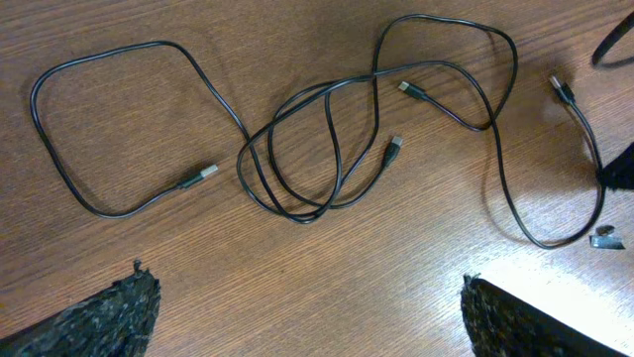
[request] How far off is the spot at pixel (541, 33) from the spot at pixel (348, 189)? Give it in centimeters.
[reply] 26.3 centimeters.
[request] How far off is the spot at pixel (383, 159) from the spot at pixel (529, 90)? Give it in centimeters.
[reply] 17.1 centimeters.
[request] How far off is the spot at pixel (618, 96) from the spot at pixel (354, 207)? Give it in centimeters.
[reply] 30.9 centimeters.
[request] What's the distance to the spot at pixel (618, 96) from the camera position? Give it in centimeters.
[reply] 33.1 centimeters.
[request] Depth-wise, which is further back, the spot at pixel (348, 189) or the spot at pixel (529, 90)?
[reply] The spot at pixel (529, 90).
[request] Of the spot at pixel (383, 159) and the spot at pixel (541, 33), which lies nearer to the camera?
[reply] The spot at pixel (383, 159).
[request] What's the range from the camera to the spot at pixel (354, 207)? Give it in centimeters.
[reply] 27.1 centimeters.
